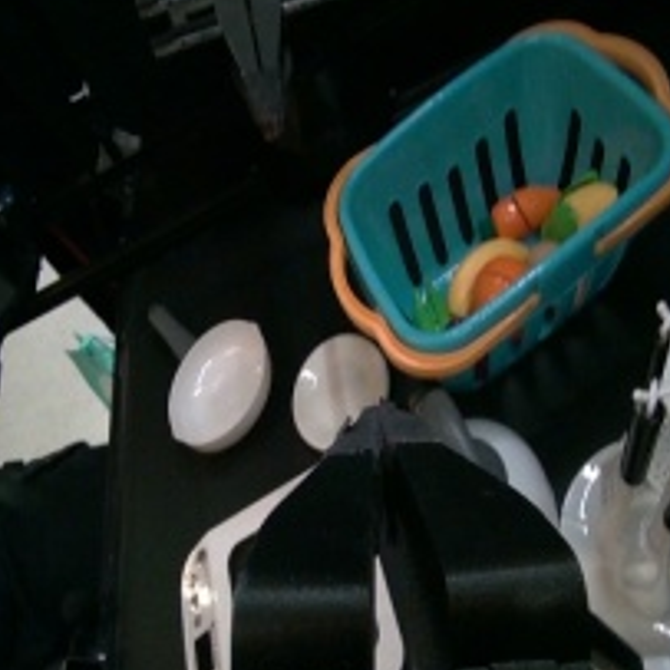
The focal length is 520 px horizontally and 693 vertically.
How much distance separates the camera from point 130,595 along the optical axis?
48.0 centimetres

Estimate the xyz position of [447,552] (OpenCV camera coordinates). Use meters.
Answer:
(0.017, 0.025, 0.078)

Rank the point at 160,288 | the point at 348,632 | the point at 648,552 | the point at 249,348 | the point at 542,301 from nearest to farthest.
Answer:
the point at 348,632, the point at 648,552, the point at 542,301, the point at 249,348, the point at 160,288

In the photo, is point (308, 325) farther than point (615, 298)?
Yes

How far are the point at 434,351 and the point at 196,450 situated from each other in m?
0.285

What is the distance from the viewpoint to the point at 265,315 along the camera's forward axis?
1.891 feet

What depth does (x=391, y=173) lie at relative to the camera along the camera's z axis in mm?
454

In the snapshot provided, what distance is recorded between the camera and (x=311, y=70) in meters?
0.567

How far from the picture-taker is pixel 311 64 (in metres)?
0.566

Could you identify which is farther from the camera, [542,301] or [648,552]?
[542,301]

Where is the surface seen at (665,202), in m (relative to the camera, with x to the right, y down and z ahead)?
(0.226, -0.068, 0.347)

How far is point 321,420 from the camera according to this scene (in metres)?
0.483

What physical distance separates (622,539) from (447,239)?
0.256 m

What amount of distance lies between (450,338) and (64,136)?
2.195ft

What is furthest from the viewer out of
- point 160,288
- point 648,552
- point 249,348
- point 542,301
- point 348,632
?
point 160,288

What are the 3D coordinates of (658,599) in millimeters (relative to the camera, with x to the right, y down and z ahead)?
(188, 115, 287)

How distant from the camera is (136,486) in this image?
20.98 inches

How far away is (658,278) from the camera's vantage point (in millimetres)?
450

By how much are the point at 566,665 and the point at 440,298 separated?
1.403 feet

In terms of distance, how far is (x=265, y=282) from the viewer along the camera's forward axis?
23.59 inches

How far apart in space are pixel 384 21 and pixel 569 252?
0.440 m

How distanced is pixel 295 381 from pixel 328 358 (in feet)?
0.131

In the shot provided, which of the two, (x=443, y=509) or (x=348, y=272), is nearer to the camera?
(x=443, y=509)
